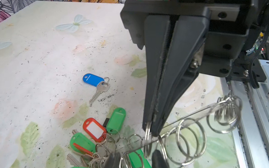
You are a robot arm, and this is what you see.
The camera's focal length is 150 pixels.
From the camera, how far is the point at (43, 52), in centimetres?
Approx. 40.1 centimetres

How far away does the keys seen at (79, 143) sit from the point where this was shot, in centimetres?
Approx. 22.7 centimetres

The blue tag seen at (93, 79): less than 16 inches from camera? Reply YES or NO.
YES

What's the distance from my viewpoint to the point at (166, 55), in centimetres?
Approx. 10.7 centimetres

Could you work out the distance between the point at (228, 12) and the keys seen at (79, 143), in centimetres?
Approx. 22.9 centimetres

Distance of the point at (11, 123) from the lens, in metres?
Approx. 0.271 metres

